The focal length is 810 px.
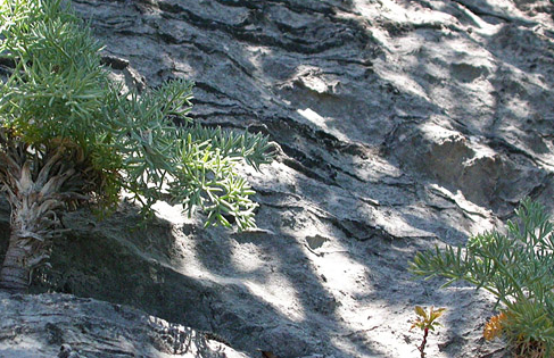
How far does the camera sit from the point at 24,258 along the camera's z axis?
225 cm

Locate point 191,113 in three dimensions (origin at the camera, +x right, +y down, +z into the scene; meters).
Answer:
(-0.37, -0.28, 3.45)

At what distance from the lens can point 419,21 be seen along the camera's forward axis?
4559 millimetres

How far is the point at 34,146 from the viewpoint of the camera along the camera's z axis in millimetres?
2283

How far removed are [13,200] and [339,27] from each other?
8.10 ft

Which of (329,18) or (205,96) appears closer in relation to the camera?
(205,96)

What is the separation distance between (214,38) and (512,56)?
1713 millimetres

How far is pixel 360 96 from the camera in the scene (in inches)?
156

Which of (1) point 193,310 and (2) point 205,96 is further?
(2) point 205,96

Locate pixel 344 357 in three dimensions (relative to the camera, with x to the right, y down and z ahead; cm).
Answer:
(21, 55, 248)

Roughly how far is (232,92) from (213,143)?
1273mm

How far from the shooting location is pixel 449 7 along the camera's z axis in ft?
15.9

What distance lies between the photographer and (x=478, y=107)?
4.13 m

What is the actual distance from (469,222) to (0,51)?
82.6 inches

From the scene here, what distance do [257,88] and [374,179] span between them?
27.7 inches

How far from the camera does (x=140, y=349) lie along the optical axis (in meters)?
1.98

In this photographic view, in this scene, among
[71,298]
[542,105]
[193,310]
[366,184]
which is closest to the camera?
[71,298]

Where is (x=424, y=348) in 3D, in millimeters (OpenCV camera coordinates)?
(468, 537, 2572)

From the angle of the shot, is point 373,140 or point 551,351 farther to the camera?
point 373,140

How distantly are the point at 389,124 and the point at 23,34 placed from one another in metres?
2.03

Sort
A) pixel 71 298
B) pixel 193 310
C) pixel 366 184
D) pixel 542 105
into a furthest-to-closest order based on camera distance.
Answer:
pixel 542 105 > pixel 366 184 > pixel 193 310 > pixel 71 298

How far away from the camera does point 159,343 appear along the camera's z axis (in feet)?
6.75

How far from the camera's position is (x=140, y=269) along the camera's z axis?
2.58 meters
